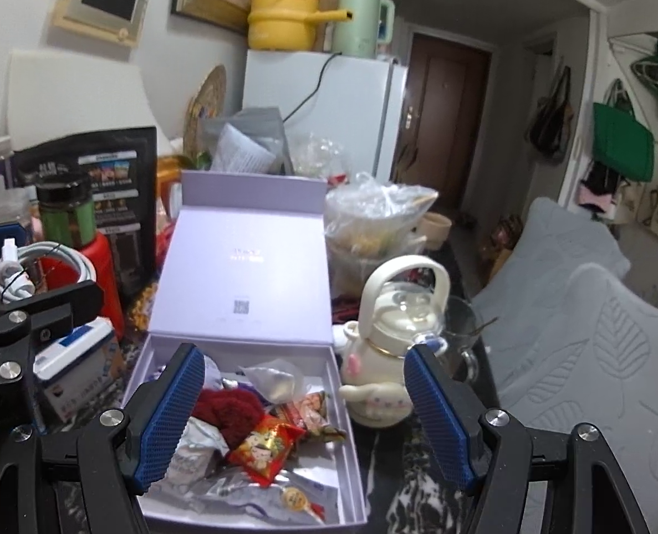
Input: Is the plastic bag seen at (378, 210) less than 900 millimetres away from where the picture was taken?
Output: Yes.
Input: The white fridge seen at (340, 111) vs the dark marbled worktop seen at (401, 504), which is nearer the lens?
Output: dark marbled worktop
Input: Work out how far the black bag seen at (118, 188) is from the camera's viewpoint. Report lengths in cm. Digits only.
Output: 39.6
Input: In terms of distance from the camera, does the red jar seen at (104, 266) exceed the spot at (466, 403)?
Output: Yes.
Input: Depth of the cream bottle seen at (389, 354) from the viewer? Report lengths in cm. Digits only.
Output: 31.0
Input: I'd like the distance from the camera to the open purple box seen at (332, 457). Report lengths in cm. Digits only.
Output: 32.0
